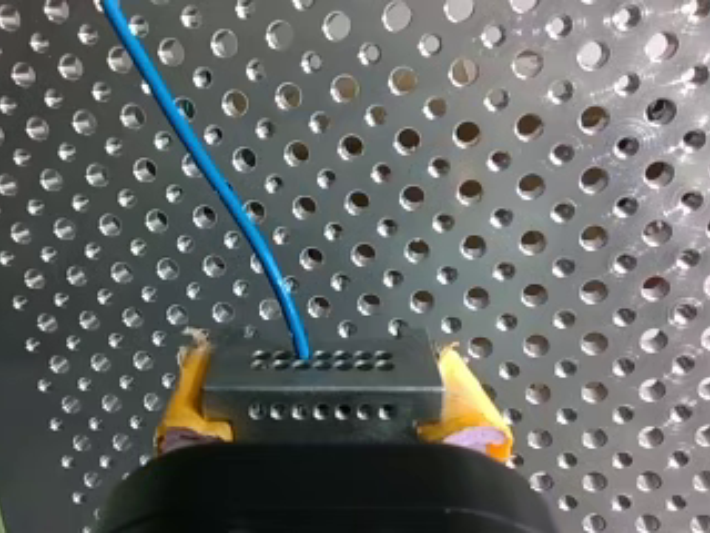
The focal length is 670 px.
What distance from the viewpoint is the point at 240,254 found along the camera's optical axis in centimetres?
25.8

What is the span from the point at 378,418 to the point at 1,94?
0.213m

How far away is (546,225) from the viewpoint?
23.9 cm

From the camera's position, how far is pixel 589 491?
0.891 ft

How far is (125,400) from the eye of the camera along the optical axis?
287 millimetres

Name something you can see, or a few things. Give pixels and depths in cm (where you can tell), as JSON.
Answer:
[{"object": "blue cable", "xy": [211, 172]}, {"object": "black connector", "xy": [322, 376], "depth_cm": 11.8}, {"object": "perforated table", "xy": [549, 223], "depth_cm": 23.9}]

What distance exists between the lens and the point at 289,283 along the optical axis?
0.858 ft

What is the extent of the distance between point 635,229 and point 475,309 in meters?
0.060

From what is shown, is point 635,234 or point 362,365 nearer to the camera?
point 362,365

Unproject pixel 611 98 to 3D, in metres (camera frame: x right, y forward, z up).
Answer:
(0.082, 0.224, 0.054)

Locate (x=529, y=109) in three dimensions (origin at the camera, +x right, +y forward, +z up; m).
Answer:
(0.057, 0.228, 0.052)

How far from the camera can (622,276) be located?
242 millimetres

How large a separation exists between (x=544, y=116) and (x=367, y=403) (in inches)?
5.78

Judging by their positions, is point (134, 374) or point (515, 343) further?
point (134, 374)

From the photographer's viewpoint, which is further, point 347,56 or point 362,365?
point 347,56

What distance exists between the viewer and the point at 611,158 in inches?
9.04

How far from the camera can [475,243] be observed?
0.819 ft

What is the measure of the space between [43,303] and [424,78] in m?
0.181
